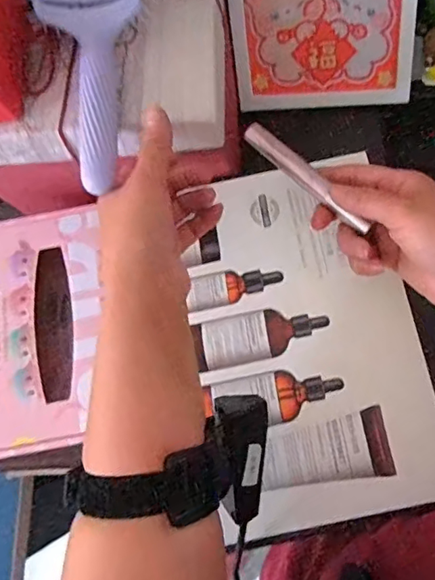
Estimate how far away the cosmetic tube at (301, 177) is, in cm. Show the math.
Endpoints: (247, 127), (369, 229)
Actual size ≈ 11.3 cm
Size in the image = √((369 - 247)² + (229 - 127)²) = 159 px
Focal length ≈ 520 px
Depth = focal length × actual size / size in the image = 520 × 11.3 / 159 = 37.0 cm
